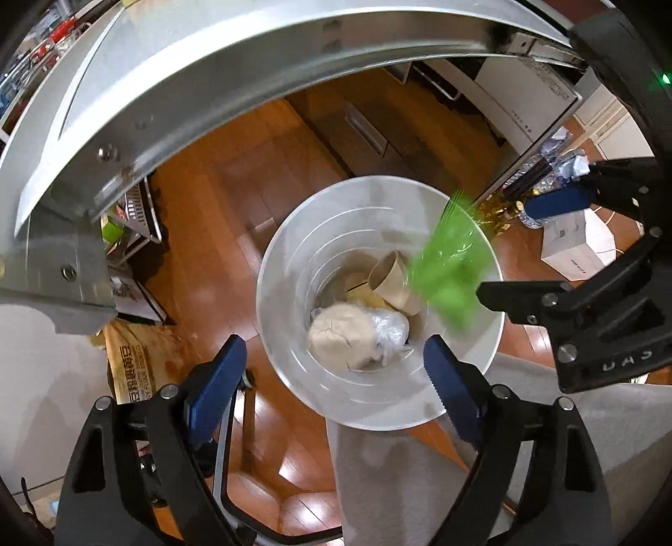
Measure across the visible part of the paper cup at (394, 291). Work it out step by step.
Real span ≈ 9.5 cm
Edge pixels: (379, 261), (406, 314)
Span in pixels = √((406 − 379)² + (314 − 261)²) = 59 px
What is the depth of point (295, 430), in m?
0.674
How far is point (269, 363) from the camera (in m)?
0.711
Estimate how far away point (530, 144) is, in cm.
20.1
